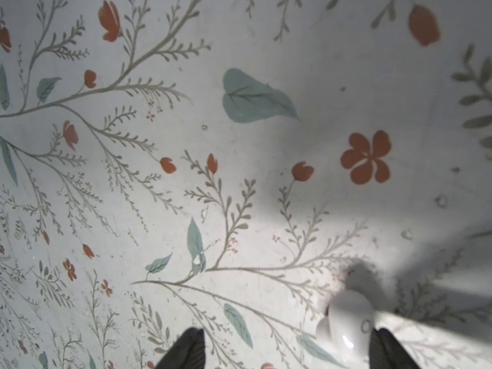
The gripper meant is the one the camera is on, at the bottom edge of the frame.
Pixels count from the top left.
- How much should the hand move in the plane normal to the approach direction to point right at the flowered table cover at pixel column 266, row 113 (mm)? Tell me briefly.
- The gripper should go 9 millimetres left and 60 millimetres up.
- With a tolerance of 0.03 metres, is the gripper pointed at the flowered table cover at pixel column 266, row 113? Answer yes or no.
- No
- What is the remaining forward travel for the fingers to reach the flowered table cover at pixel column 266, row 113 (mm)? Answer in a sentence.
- The forward offset of the flowered table cover at pixel column 266, row 113 from the gripper's fingertips along the approach axis is 42 millimetres.
